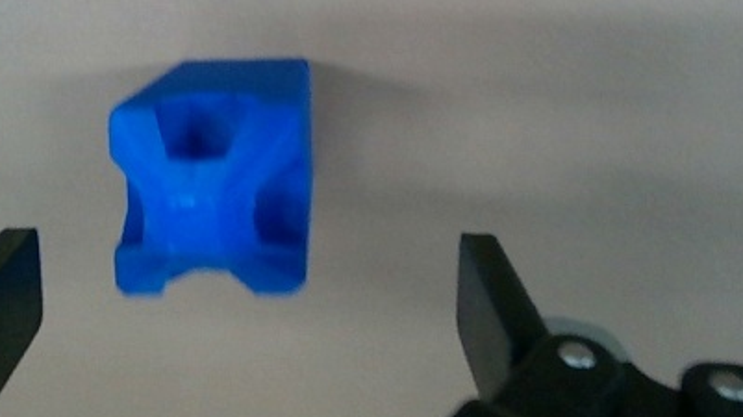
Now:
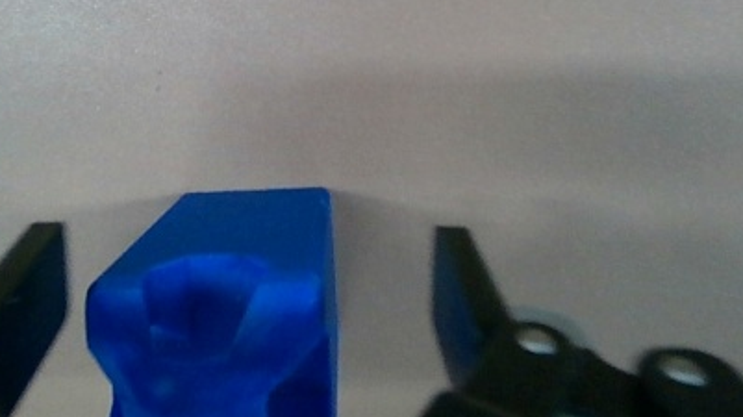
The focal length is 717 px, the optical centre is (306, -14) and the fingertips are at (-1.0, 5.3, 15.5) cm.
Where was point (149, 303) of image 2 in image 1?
[159, 121]
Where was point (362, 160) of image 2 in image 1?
[340, 37]
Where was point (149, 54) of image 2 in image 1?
out of view
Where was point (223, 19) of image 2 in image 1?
out of view
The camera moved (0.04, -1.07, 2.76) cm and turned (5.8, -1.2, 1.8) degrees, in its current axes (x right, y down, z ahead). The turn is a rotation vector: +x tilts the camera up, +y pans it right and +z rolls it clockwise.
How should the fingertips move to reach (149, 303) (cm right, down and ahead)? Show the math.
In image 1: (159, 121)
Lens distortion: small
With the camera's turn undone = (159, 121) rotated by (-5.8, 1.2, -1.8) degrees = (177, 202)
Shift in y = 202 − 303 = -101 px
Pixels from centre = 202 − (-14) = 216 px
Depth = (focal length × move down − pixels from centre × move ahead) ÷ shift = (717 × (-1.07) − 216 × 2.76) ÷ (-101) = (-767.19 − 596.16) ÷ (-101) = -1363.35 ÷ (-101) = 13.5 cm
Right of the camera = (x − centre x) × depth ÷ focal length = (149 − 306) × 13.5 ÷ 717 = -3.0 cm
Down from the camera = (y − centre y) × depth ÷ focal length = (303 − (-14)) × 13.5 ÷ 717 = 6.0 cm
From the fingertips = (right, down, depth) − fingertips = (-3.0, 6.0, 13.5) − (-1.0, 5.3, 15.5) = (-2.0, 0.7, -2.0) cm
Between the fingers? maybe
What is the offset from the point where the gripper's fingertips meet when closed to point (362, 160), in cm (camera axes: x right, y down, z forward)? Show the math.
In image 1: (340, 37)
Lens distortion: small
With the camera's turn undone = (340, 37) rotated by (-5.8, 1.2, -1.8) degrees = (358, 109)
Shift in y = 109 − 160 = -51 px
Pixels from centre = 109 − (-14) = 123 px
Depth = (focal length × move down − pixels from centre × move ahead) ÷ shift = (717 × (-1.07) − 123 × 2.76) ÷ (-51) = (-767.19 − 339.48) ÷ (-51) = -1106.67 ÷ (-51) = 21.7 cm
Right of the camera = (x − centre x) × depth ÷ focal length = (362 − 306) × 21.7 ÷ 717 = 1.7 cm
Down from the camera = (y − centre y) × depth ÷ focal length = (160 − (-14)) × 21.7 ÷ 717 = 5.3 cm
From the fingertips = (right, down, depth) − fingertips = (1.7, 5.3, 21.7) − (-1.0, 5.3, 15.5) = (2.7, 0.0, 6.2) cm
Between the fingers? no
